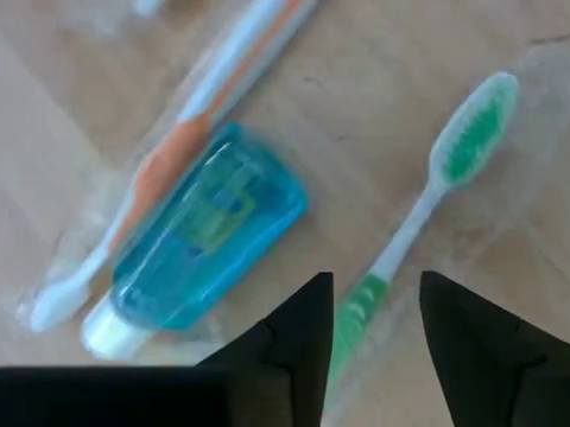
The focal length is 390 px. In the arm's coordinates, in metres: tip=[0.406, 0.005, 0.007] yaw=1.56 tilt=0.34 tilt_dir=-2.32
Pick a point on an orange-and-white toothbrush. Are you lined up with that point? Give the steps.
Orange-and-white toothbrush: pixel (182, 125)
Going straight down, the gripper lands at: (383, 268)
Gap right in the image: about -0.069 m
Gap up in the image: about 0.048 m
Image right, in the arm's axes = (cos(yaw), sin(yaw)) = (cos(1.56), sin(1.56)) = (0.011, 1.000)
Image up, in the arm's axes = (-sin(yaw), cos(yaw)) = (-1.000, 0.011)
Move = gap right * image right + gap up * image up = -0.069 * (0.011, 1.000) + 0.048 * (-1.000, 0.011) = (-0.049, -0.068) m
Goal = tip + move = (0.406, 0.005) + (-0.049, -0.068) = (0.357, -0.063) m
Length of the move = sqrt((-0.049)^2 + (-0.068)^2) = 0.084 m
Lined up (within 0.02 m)? 0.084 >= 0.02, so no
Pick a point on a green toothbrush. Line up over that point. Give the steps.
Green toothbrush: pixel (432, 203)
Going straight down, the gripper lands at: (383, 268)
Gap right in the image: about 0.015 m
Gap up in the image: about 0.022 m
Image right, in the arm's axes = (cos(yaw), sin(yaw)) = (cos(1.56), sin(1.56)) = (0.011, 1.000)
Image up, in the arm's axes = (-sin(yaw), cos(yaw)) = (-1.000, 0.011)
Move = gap right * image right + gap up * image up = 0.015 * (0.011, 1.000) + 0.022 * (-1.000, 0.011) = (-0.022, 0.015) m
Goal = tip + move = (0.406, 0.005) + (-0.022, 0.015) = (0.384, 0.020) m
Length of the move = sqrt((-0.022)^2 + 0.015^2) = 0.027 m
Lined up before moving (within 0.02 m)? 0.027 >= 0.02, so no
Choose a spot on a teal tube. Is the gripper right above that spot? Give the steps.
Teal tube: pixel (200, 231)
Going straight down, the gripper lands at: (383, 268)
Gap right in the image: about -0.058 m
Gap up in the image: about 0.012 m
Image right, in the arm's axes = (cos(yaw), sin(yaw)) = (cos(1.56), sin(1.56)) = (0.011, 1.000)
Image up, in the arm's axes = (-sin(yaw), cos(yaw)) = (-1.000, 0.011)
Move = gap right * image right + gap up * image up = -0.058 * (0.011, 1.000) + 0.012 * (-1.000, 0.011) = (-0.013, -0.058) m
Goal = tip + move = (0.406, 0.005) + (-0.013, -0.058) = (0.393, -0.053) m
Length of the move = sqrt((-0.013)^2 + (-0.058)^2) = 0.059 m
Lined up (within 0.02 m)? 0.059 >= 0.02, so no
